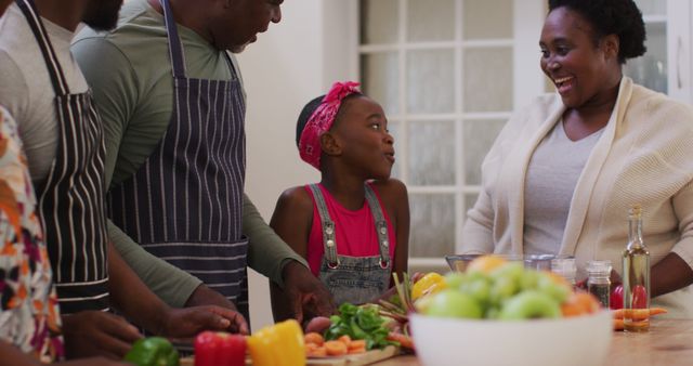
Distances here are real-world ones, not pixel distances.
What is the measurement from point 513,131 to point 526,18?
177 centimetres

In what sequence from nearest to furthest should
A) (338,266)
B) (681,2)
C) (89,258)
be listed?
(89,258), (338,266), (681,2)

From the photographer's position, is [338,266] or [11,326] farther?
[338,266]

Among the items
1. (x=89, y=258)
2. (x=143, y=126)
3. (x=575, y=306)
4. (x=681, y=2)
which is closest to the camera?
(x=575, y=306)

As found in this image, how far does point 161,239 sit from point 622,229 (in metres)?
1.28

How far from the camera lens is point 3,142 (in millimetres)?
1254

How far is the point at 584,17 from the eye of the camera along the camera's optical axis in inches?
116

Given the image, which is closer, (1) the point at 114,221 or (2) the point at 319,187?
(1) the point at 114,221

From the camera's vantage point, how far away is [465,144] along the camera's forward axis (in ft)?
16.0

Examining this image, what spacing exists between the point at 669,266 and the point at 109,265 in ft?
4.90

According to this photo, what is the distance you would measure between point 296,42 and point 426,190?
0.93 m

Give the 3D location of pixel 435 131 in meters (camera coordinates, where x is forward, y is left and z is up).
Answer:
(4.92, -0.42, 0.24)

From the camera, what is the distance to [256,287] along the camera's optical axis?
4641 mm

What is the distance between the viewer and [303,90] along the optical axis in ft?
15.1

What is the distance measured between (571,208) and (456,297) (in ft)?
5.46

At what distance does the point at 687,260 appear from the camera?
2627 millimetres

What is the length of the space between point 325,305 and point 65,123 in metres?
0.82

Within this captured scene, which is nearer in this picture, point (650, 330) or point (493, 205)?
point (650, 330)

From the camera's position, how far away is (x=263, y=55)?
15.1 ft

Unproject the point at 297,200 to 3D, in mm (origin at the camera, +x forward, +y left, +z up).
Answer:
(2738, 128, -47)

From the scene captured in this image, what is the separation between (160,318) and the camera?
5.74 feet

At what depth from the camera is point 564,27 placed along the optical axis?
293 cm

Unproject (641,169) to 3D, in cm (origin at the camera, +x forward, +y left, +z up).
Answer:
(275, -77, 4)
